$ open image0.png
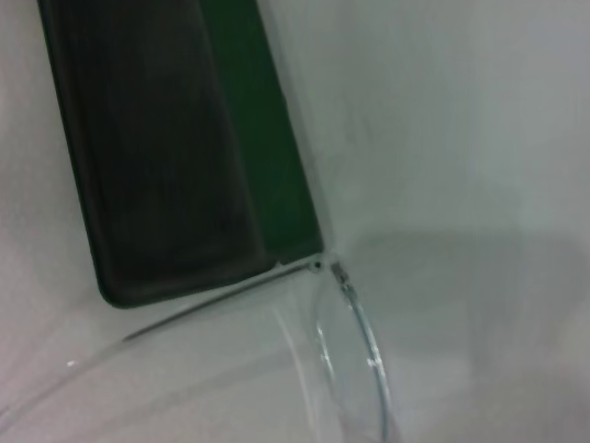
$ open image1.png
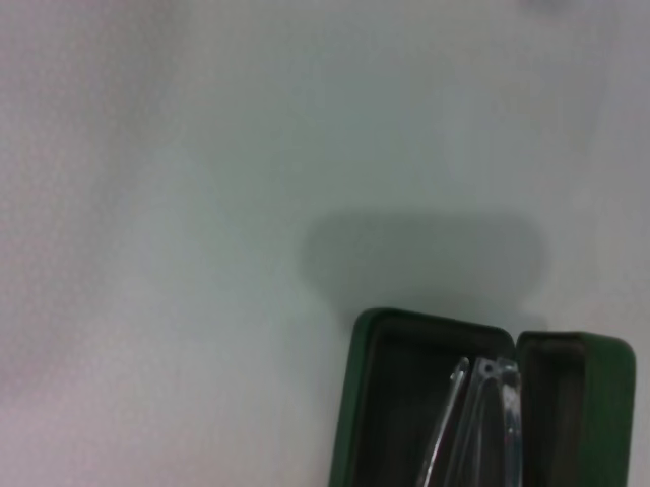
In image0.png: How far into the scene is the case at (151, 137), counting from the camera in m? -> 0.282
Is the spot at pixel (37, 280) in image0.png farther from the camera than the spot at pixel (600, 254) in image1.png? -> No
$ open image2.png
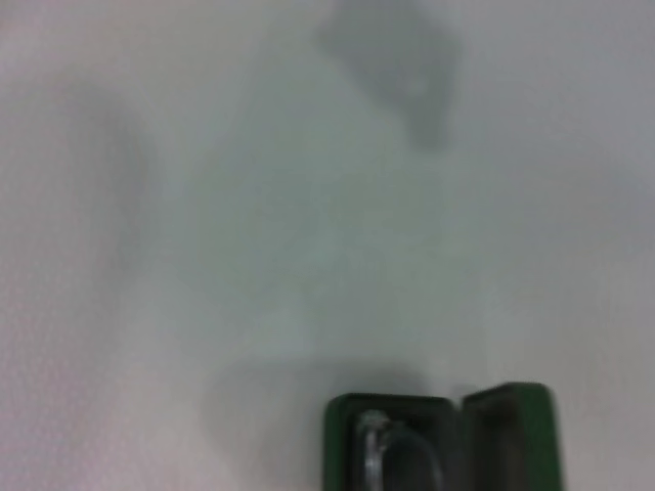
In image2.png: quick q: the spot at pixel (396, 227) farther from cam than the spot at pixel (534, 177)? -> No
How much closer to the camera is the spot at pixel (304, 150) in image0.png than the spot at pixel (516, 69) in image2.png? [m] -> 0.135
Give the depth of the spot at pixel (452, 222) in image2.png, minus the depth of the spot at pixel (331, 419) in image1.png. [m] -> 0.121
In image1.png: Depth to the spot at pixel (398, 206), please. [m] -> 0.275
